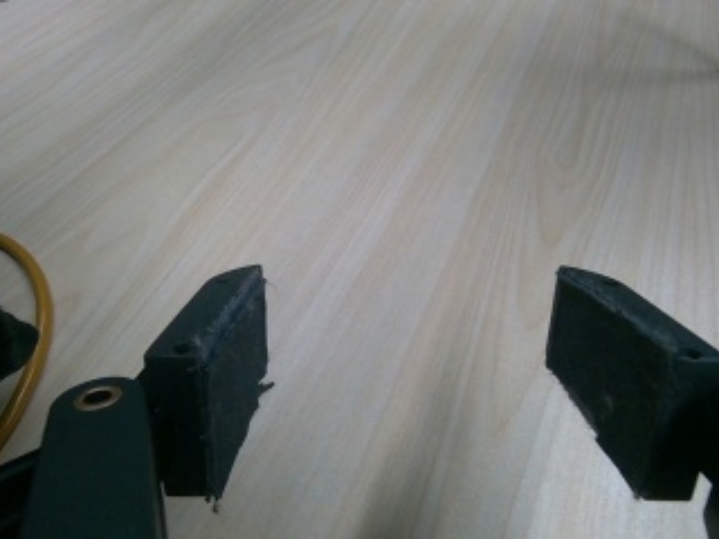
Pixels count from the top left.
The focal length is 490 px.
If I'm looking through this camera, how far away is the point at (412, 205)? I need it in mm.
221 mm.

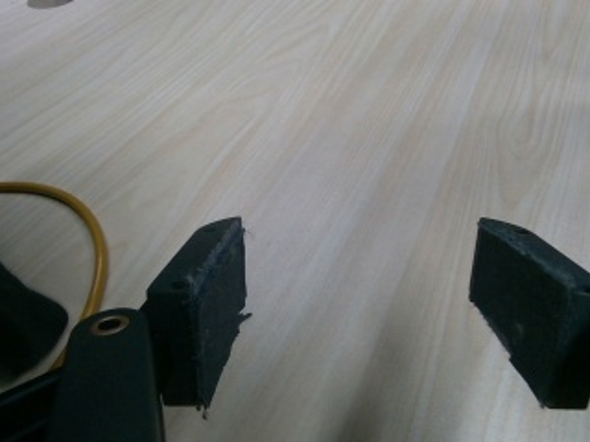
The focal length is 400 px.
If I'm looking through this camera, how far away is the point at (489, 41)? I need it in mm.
294 mm.

